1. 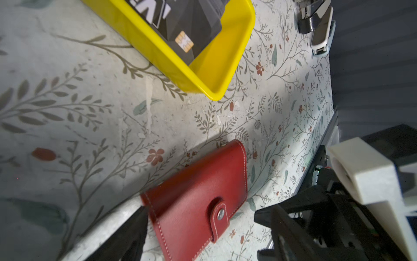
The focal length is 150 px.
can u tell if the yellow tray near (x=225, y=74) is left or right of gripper right
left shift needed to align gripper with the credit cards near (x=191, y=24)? yep
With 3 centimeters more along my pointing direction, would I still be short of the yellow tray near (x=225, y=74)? yep
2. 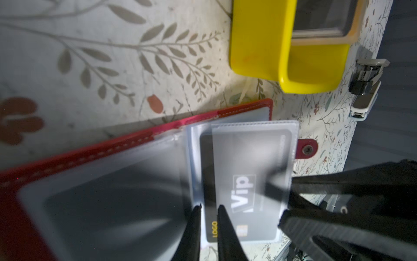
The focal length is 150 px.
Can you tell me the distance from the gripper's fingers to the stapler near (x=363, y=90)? ~37.4 centimeters
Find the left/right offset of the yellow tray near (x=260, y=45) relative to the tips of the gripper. right 2.5 centimeters
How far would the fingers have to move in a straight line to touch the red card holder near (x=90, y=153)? ~7.3 centimeters
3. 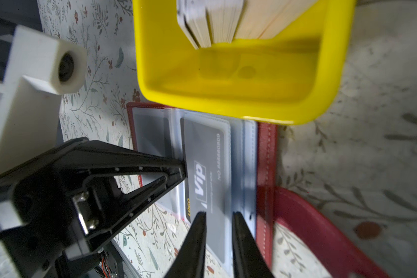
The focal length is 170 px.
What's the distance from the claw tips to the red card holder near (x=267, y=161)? ~4.1 centimeters
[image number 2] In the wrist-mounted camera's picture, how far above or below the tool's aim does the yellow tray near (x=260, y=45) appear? up 9.1 centimeters
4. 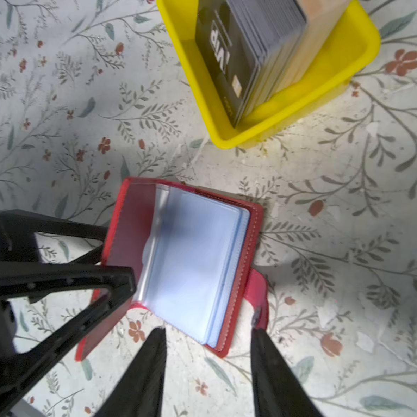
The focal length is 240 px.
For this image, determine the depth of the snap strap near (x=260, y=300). ~15.9 centimeters
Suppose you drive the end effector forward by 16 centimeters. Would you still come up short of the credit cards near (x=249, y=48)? nope
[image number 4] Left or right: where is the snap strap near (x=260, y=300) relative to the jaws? right
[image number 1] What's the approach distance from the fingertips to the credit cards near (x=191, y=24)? ~5.3 centimeters
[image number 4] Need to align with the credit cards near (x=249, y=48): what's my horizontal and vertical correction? right 2.0 centimeters; up 10.3 centimeters
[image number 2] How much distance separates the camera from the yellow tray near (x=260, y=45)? ~7.0 centimeters
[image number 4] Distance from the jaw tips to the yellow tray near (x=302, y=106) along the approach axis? ~7.4 centimeters
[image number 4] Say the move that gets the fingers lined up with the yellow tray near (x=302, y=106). right 4.8 centimeters; up 7.6 centimeters
